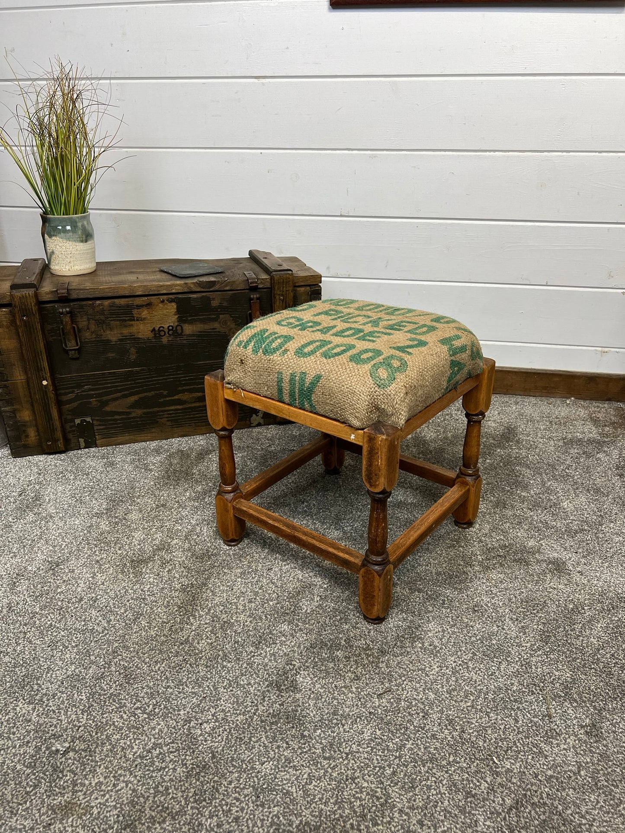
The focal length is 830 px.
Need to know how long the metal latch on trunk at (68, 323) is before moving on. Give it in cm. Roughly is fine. 17 centimeters.
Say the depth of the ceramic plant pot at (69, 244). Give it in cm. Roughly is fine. 190 centimeters.
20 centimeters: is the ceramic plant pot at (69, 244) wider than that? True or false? False.
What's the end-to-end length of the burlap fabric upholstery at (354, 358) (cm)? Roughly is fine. 41 centimeters.
